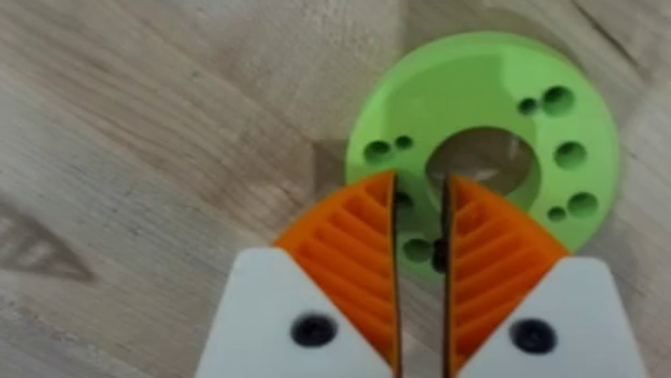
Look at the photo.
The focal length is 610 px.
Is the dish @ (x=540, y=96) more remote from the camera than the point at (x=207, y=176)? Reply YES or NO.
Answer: NO
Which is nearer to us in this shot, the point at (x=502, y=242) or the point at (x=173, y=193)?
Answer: point at (x=502, y=242)
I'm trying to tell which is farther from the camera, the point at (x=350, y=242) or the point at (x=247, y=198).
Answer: point at (x=247, y=198)
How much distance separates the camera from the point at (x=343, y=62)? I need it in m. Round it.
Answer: 0.20
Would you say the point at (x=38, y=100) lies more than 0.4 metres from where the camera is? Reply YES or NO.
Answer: NO
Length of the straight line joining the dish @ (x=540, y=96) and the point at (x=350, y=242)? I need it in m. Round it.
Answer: 0.07
